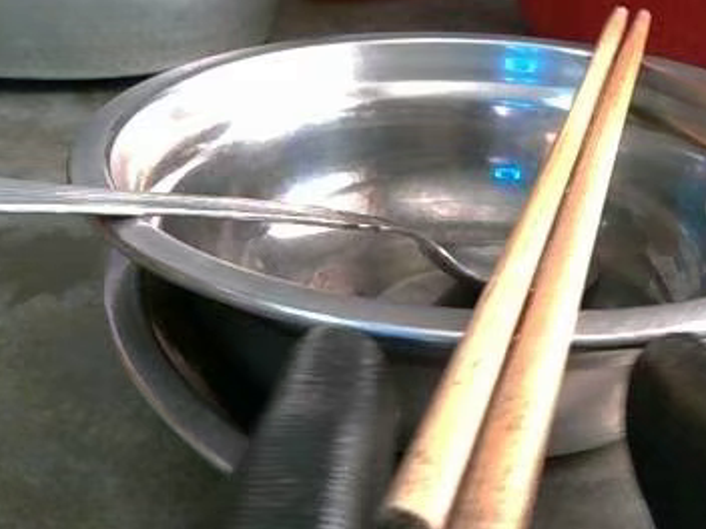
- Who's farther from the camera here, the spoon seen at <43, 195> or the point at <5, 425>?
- the point at <5, 425>
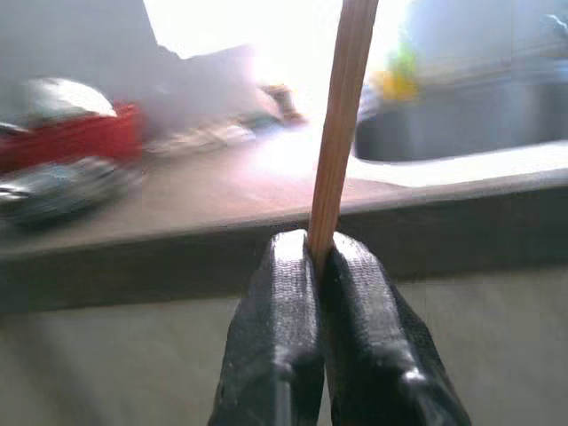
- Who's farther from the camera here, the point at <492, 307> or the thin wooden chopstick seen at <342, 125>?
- the point at <492, 307>
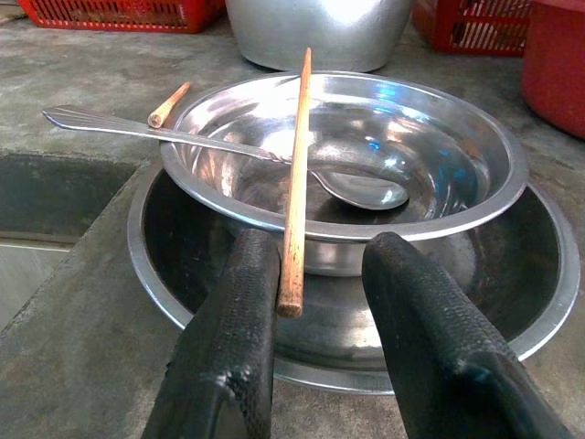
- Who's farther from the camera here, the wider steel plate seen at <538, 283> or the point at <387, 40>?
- the point at <387, 40>
